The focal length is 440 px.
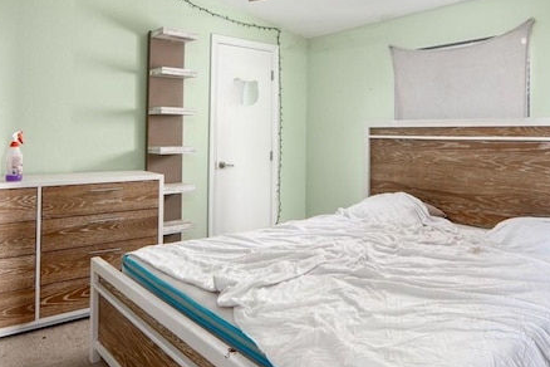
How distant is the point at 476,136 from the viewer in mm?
2987

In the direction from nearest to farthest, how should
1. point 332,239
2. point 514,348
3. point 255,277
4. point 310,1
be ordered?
point 514,348, point 255,277, point 332,239, point 310,1

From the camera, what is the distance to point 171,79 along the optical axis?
3.70 meters

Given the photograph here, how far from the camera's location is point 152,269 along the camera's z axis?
2.13 meters

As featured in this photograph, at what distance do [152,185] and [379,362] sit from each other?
2.41m

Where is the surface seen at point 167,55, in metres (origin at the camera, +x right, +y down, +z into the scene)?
(-0.88, -1.05, 3.65)

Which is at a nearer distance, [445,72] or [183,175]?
[445,72]

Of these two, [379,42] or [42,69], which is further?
[379,42]

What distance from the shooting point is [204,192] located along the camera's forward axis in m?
4.02

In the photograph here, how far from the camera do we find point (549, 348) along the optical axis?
54.8 inches

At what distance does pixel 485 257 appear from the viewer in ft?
7.01

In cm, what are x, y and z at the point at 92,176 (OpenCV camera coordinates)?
(-124, -5, 308)

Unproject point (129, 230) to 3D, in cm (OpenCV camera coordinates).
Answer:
(-101, 33, 314)

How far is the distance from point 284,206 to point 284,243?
2.11 metres

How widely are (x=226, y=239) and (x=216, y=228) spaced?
157 cm

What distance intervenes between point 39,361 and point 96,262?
64cm

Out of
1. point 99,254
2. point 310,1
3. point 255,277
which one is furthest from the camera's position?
point 310,1

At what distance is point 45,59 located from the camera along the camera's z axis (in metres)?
3.18

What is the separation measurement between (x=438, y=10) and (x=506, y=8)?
1.75 ft

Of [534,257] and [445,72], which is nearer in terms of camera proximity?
[534,257]

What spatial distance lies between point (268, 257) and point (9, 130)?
2109mm

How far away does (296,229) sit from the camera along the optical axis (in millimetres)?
2834

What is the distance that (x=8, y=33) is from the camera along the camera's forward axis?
3029mm
